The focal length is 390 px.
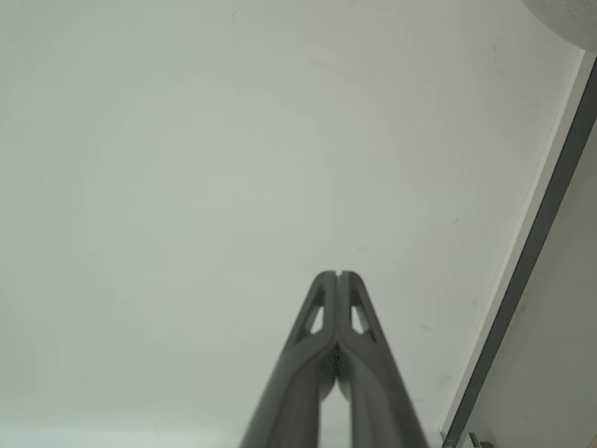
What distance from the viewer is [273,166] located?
27.13 inches

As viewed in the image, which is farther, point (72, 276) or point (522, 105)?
point (72, 276)

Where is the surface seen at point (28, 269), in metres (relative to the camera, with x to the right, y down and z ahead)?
(-0.525, 0.089, 0.799)

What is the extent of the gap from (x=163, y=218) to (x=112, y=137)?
0.156 metres

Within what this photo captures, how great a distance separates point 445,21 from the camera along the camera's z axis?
1.883ft

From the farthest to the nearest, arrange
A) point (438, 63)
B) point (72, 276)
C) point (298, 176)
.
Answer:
point (72, 276) > point (298, 176) > point (438, 63)

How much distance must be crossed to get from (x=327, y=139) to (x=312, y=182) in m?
0.080

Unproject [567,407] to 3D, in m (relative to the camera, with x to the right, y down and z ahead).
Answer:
(0.487, 0.333, 0.622)

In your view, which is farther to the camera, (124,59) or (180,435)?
(180,435)

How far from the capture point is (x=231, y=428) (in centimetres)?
102.1

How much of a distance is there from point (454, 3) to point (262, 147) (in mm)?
363

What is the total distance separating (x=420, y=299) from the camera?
811 millimetres

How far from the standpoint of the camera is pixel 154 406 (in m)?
0.985

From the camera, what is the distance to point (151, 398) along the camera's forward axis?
0.970m

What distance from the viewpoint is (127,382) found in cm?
94.7

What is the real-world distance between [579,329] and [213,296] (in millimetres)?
702

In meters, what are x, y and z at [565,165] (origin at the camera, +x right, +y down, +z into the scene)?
(0.482, -0.109, 0.657)

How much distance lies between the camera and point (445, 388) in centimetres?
94.4

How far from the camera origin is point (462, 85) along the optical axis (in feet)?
2.011

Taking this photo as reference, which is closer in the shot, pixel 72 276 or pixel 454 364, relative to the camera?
pixel 72 276

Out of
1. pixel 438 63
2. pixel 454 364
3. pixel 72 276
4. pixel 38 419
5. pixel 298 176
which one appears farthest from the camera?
pixel 38 419

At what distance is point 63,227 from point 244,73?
0.442 m

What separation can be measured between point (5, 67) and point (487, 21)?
0.724 meters
